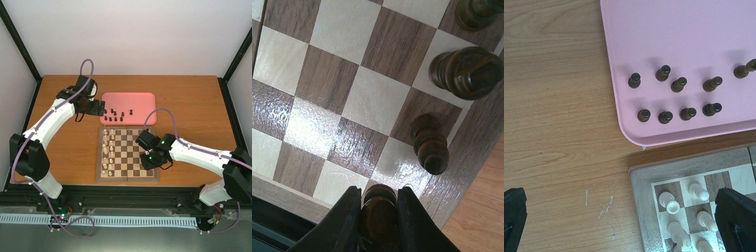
In gripper-forward terms, how far away is the tray at (x=690, y=31) from the tips?
Answer: Around 22.9cm to go.
In camera terms, does the TCP go up or down to point at the tray at (x=690, y=31)?
Answer: Up, toward the tray at (x=690, y=31).
sideways offset the tray at (x=690, y=31) vs gripper
Answer: 9.2cm to the right, more or less.
